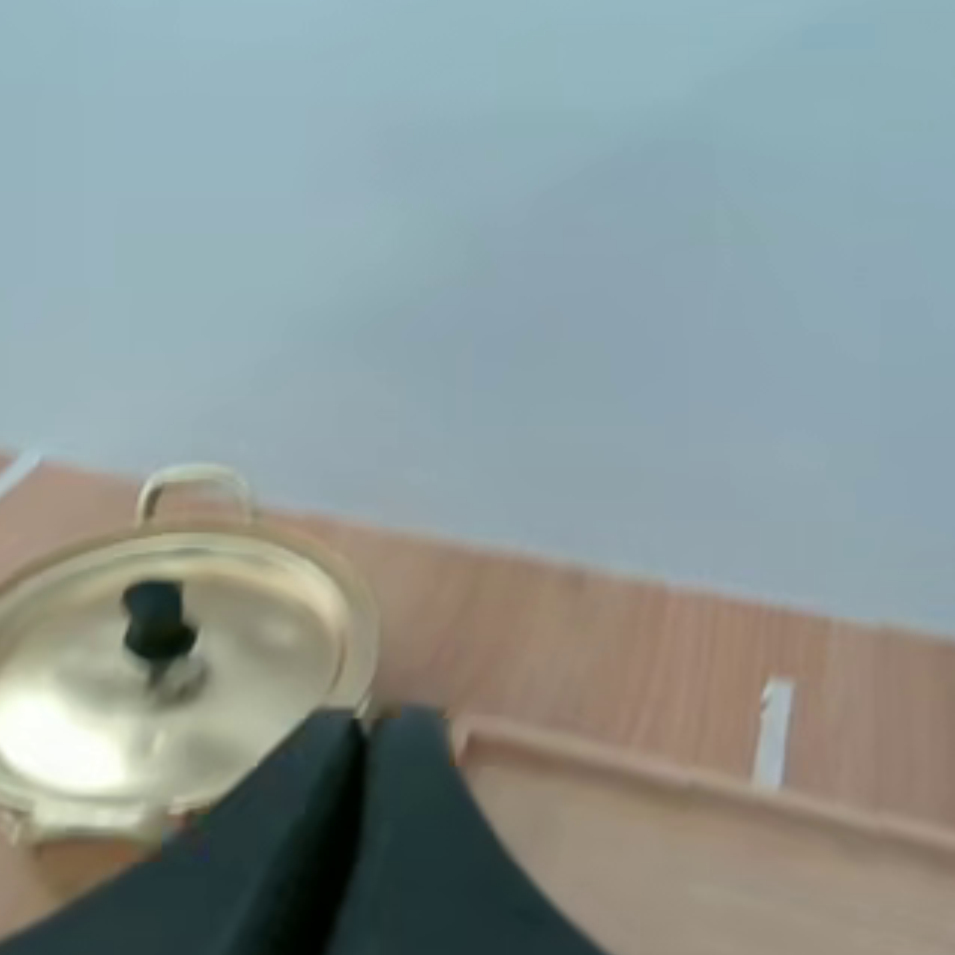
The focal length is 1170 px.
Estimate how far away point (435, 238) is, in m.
0.547
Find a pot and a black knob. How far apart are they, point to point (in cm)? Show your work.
Pot: at (115, 687), depth ≈ 42.4 cm
Black knob: at (160, 633), depth ≈ 42.9 cm
Difference in the image plane ≈ 2.4 cm
Depth difference = 42.9 - 42.4 = 0.5 cm
Distance = √(difference in the image plane² + depth difference²) = √(2.4² + 0.5²) = 2.5 cm
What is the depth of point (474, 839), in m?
0.087
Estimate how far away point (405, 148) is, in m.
0.528
